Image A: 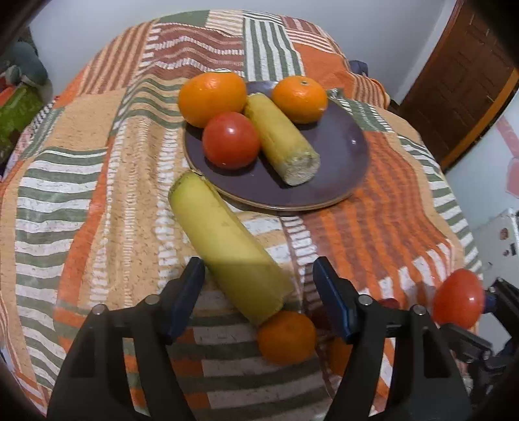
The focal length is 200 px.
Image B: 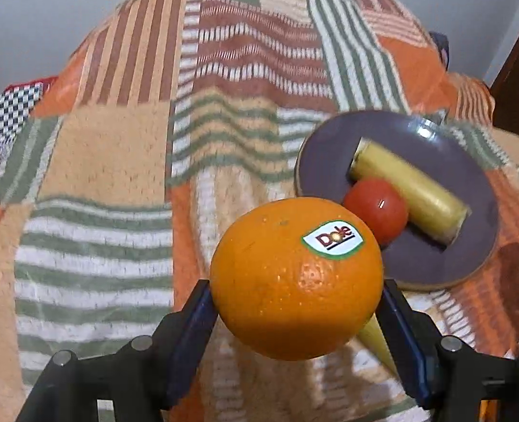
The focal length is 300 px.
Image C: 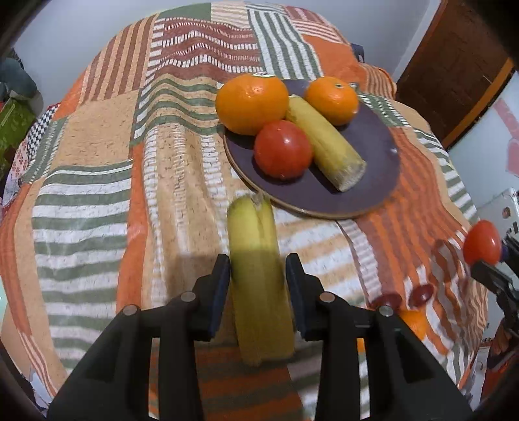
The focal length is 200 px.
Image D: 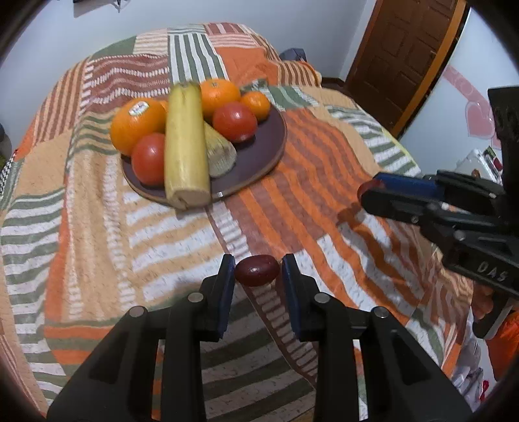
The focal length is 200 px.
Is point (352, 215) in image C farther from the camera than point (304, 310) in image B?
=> yes
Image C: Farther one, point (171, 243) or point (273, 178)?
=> point (273, 178)
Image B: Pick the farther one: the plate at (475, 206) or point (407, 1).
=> point (407, 1)
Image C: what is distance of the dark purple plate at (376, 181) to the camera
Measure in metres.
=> 0.172
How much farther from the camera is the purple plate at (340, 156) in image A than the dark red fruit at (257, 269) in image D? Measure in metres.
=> 0.078
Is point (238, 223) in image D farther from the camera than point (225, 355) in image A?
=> yes
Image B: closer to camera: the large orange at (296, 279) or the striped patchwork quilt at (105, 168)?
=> large orange
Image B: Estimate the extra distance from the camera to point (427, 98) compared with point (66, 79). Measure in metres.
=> 0.061
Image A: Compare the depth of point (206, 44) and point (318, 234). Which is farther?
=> point (206, 44)
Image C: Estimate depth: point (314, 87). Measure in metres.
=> 0.179
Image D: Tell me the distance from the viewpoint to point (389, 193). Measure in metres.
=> 0.101
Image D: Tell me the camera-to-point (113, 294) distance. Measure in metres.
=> 0.117
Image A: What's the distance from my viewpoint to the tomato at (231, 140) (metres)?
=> 0.139
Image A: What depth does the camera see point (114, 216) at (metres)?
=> 0.130
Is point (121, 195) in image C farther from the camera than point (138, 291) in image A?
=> yes
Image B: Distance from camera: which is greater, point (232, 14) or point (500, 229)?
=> point (232, 14)
